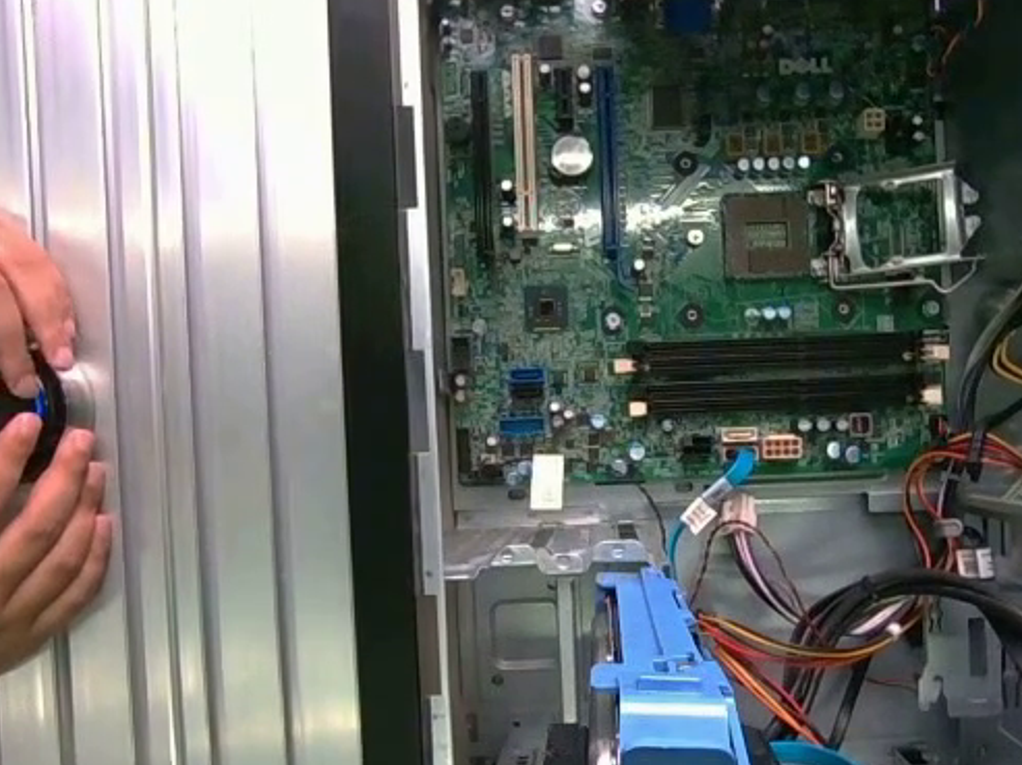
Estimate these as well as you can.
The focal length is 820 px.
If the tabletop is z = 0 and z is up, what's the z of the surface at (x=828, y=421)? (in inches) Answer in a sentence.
It's 0.9 in up.
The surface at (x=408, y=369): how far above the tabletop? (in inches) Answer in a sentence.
Its height is 6.6 in.
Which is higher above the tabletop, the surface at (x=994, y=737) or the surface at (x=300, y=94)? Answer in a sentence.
The surface at (x=994, y=737) is higher.
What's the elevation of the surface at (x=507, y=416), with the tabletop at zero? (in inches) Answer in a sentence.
Its height is 0.6 in.
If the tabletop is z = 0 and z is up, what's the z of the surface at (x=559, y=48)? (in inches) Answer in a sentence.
It's 0.6 in up.
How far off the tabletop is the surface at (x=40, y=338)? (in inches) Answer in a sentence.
It's 1.1 in up.
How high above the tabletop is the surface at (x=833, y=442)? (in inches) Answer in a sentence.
It's 0.6 in up.
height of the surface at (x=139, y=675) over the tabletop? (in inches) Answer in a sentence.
Its height is 0.0 in.
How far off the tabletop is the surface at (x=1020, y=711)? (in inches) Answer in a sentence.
It's 2.8 in up.
